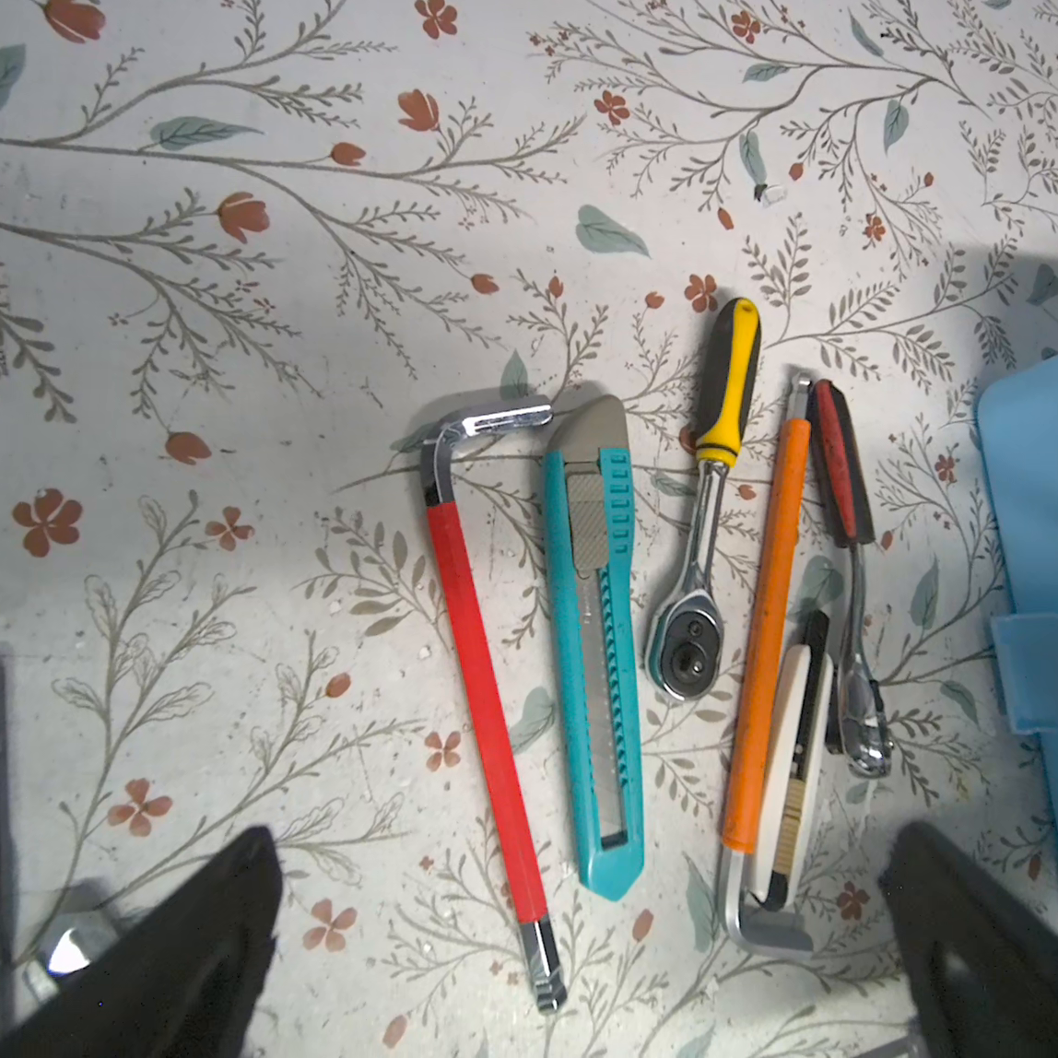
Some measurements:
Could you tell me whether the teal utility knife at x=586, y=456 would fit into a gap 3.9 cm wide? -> Yes.
